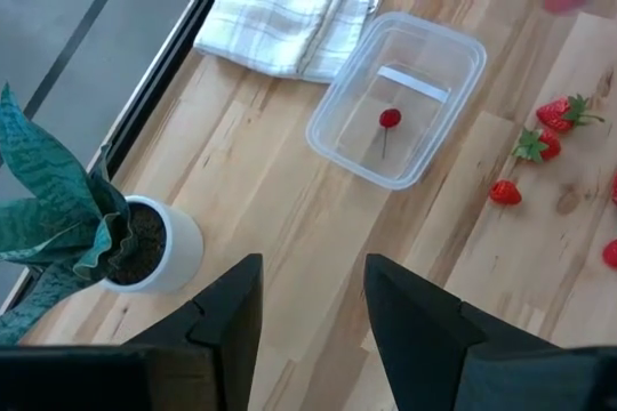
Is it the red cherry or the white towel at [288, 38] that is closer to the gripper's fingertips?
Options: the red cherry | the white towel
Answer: the red cherry
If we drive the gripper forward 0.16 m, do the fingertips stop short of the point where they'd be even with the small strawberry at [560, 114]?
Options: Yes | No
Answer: Yes
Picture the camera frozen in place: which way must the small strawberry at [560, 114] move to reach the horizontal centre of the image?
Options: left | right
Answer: left
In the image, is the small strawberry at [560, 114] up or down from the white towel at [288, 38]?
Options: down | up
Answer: down
